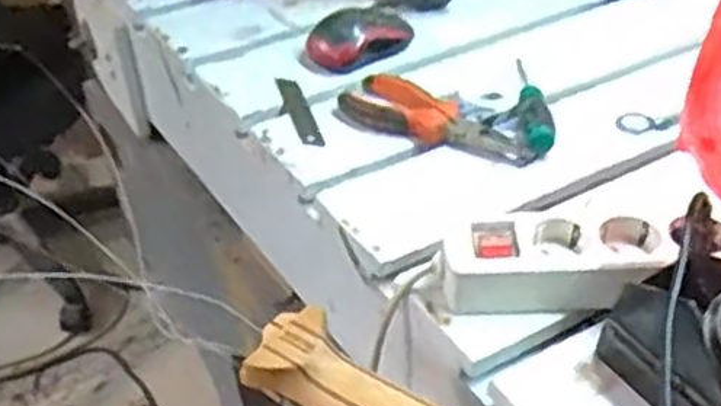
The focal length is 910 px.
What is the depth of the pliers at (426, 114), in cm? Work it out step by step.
Opposite edges: (337, 104), (539, 157)
Real span across the view: about 16.0 cm
Span in pixels = sqrt((539 - 337)^2 + (157 - 104)^2) = 209 px
Distance from the camera = focal length * real span / span in pixels = 910 * 16.0 / 209 = 69.7 cm
